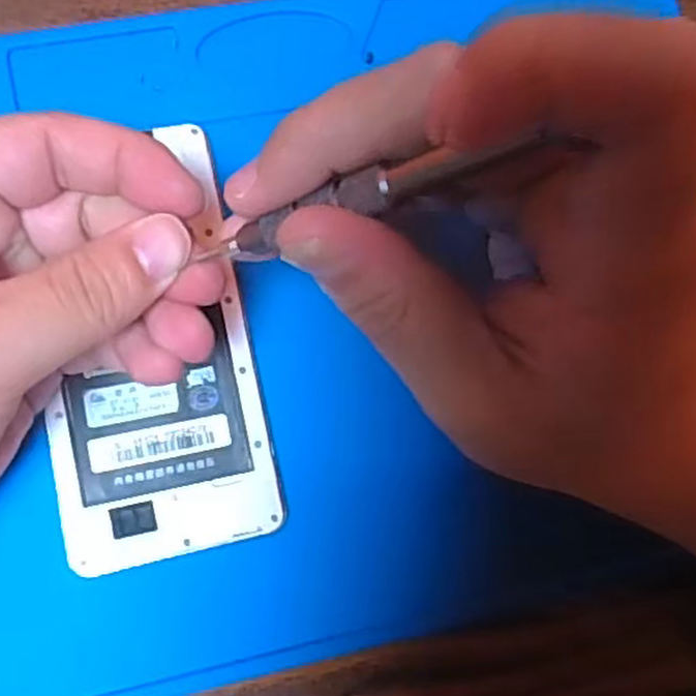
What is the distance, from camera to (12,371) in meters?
0.175

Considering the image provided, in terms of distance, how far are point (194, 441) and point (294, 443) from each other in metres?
0.034

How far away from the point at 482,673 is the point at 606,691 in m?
0.046

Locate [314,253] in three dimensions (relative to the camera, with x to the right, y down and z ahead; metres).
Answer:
(-0.007, -0.019, 0.159)

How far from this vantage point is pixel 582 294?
15.3 cm

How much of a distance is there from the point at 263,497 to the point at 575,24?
0.181 meters

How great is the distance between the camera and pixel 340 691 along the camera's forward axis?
0.270m

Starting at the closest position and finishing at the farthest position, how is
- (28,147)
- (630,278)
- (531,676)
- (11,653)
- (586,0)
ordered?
(630,278) → (28,147) → (11,653) → (531,676) → (586,0)

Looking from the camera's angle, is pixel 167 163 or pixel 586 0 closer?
pixel 167 163

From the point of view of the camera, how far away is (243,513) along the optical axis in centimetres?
25.9

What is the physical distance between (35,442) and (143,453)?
3.5cm

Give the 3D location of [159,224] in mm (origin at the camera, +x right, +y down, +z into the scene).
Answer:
(-47, -30, 195)

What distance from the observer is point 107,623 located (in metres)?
0.255

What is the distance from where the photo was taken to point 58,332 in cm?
18.1

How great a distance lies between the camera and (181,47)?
11.18 inches

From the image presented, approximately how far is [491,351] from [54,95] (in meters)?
0.187

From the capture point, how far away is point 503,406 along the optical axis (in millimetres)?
178

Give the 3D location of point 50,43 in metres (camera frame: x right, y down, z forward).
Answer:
(-0.105, -0.107, 0.273)

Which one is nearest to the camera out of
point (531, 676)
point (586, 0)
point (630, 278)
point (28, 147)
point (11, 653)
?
point (630, 278)

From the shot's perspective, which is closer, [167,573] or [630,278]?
[630,278]

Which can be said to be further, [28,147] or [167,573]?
[167,573]

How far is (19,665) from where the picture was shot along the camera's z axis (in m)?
0.248

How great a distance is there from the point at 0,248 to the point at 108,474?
0.285ft
